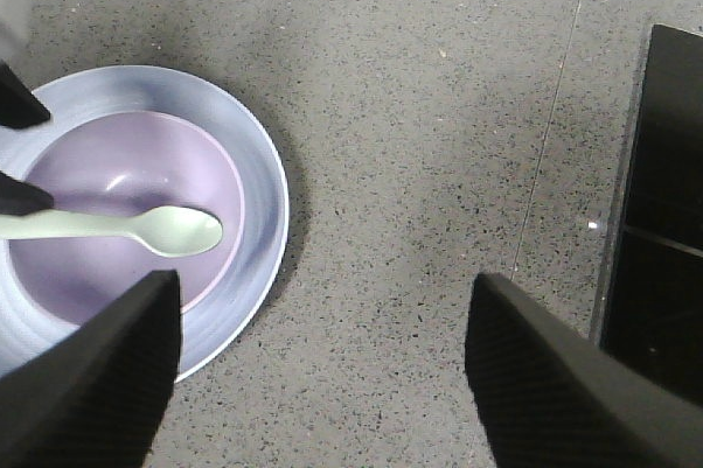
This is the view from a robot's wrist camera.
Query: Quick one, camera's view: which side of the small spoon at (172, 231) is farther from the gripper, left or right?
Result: left
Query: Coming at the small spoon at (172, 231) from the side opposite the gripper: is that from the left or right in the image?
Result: left
